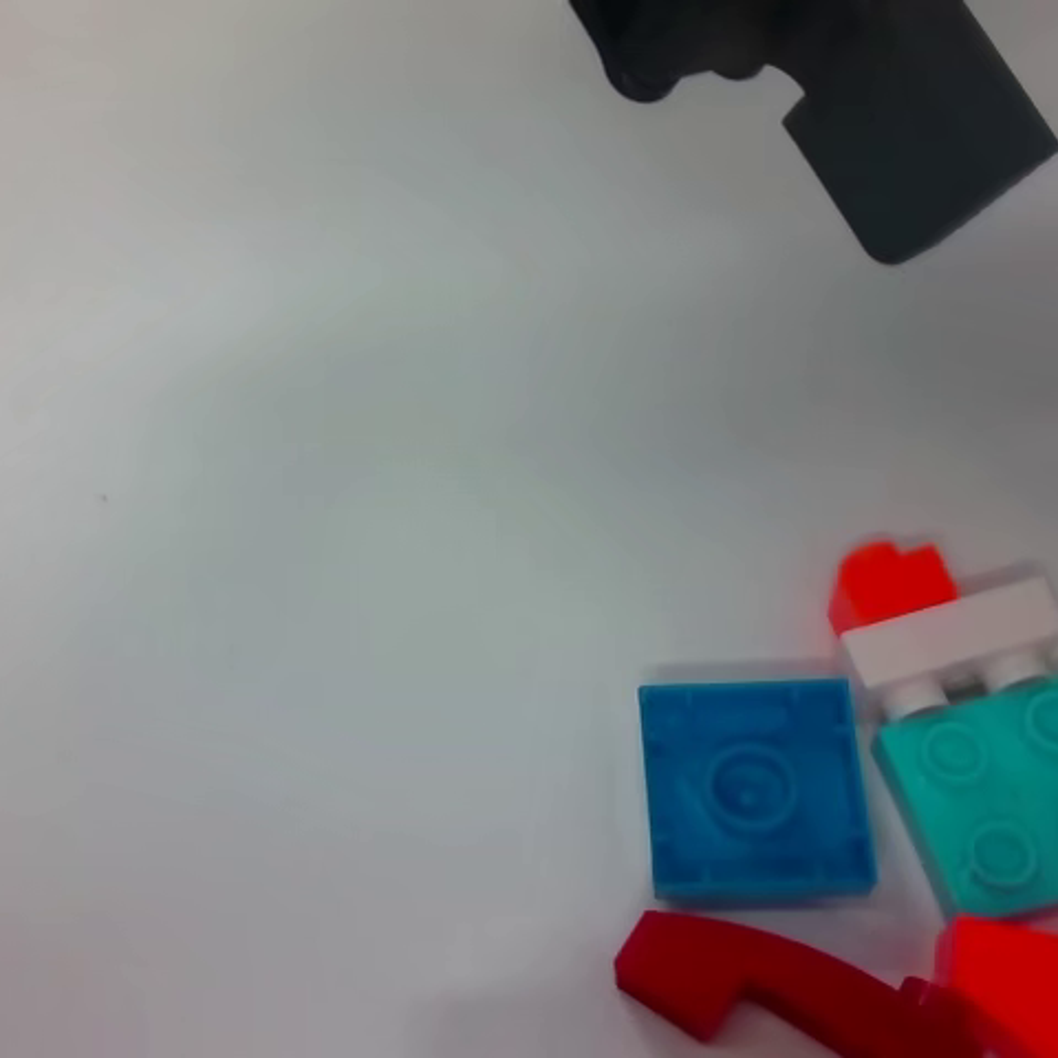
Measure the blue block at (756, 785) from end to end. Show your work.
Physical size ≈ 3.4 cm
Endpoints: (748, 681), (766, 905)
Size in pixels = √((766 - 748)² + (905 - 681)²) = 225 px
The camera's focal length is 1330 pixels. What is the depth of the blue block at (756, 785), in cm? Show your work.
Distance from the camera = focal length · physical size / size in pixels = 1330 · 3.4 / 225 = 20.1 cm
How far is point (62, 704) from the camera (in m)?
0.243
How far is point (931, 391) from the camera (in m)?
0.241
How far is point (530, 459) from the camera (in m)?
0.249
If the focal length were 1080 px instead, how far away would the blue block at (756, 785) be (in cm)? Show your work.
Distance from the camera = focal length · physical size / size in pixels = 1080 · 3.4 / 225 = 16.3 cm
